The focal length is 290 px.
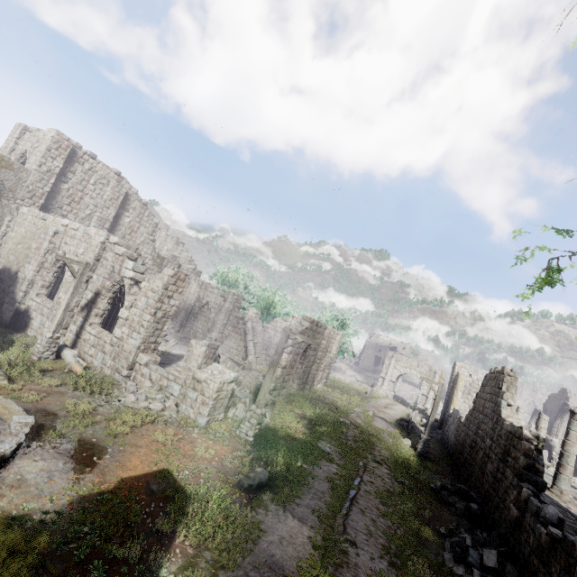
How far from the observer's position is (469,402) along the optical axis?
92.7ft

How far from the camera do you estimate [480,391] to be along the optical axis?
1898 cm

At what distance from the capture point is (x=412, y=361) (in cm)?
3947

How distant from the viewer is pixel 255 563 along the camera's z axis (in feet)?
19.8

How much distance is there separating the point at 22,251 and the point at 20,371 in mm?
11954

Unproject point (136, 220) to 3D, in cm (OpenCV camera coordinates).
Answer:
(-1488, -667, 2827)

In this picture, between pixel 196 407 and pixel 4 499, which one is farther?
pixel 196 407

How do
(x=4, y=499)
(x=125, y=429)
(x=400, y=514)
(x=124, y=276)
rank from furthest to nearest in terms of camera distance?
(x=124, y=276) → (x=400, y=514) → (x=125, y=429) → (x=4, y=499)

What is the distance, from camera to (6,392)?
909 centimetres

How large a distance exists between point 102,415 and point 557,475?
19.5 m

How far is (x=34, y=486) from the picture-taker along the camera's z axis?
6094mm

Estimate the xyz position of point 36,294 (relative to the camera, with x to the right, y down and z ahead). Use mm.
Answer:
(-15135, 352, 17328)

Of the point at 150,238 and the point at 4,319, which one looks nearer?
the point at 4,319

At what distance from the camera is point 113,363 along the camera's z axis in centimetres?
1354

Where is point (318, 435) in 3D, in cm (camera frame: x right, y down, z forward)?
(159, 773, 1523)

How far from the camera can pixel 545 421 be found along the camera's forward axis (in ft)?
54.1

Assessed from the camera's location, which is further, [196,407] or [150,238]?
[150,238]

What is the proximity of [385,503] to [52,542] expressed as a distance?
32.9ft

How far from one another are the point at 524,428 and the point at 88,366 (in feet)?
63.5

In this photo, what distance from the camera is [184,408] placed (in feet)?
38.4

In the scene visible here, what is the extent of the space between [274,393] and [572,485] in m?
18.7

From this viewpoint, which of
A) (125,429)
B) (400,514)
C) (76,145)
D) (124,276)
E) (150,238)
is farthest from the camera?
(150,238)

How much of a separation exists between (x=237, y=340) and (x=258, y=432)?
53.6 feet
